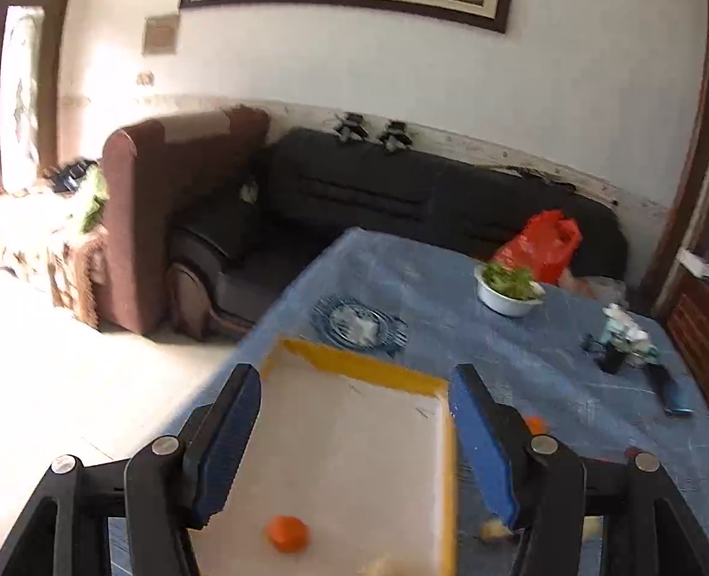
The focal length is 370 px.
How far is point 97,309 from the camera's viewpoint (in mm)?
1453

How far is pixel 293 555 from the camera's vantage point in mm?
271

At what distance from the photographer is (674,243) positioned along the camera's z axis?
134.2 cm

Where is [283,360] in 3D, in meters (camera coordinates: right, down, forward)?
(-0.093, 0.096, 0.477)

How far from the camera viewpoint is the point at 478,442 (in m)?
0.088

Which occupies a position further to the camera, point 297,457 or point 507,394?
point 507,394

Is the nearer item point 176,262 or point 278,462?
point 278,462

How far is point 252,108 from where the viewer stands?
1.749m

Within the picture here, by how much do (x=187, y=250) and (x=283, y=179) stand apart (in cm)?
60.6

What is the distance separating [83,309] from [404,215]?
158.2 centimetres

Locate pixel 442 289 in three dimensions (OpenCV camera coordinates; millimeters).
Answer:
(182, 3, 757)

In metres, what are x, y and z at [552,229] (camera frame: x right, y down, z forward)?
(0.723, -0.209, 1.214)

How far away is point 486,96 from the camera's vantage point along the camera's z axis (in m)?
1.592

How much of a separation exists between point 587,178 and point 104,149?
220.1cm

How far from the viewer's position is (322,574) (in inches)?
10.16

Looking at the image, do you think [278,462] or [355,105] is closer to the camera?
[278,462]

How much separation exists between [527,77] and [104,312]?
2.330 m

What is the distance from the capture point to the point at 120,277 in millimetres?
1325

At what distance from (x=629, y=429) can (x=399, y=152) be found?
5.092ft

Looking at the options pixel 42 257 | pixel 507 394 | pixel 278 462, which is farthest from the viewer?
pixel 42 257

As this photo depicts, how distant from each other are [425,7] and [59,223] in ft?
6.967

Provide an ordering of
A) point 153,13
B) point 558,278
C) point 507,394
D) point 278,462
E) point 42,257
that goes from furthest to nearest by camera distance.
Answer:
point 153,13
point 42,257
point 558,278
point 507,394
point 278,462

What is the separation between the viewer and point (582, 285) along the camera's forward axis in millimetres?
1356
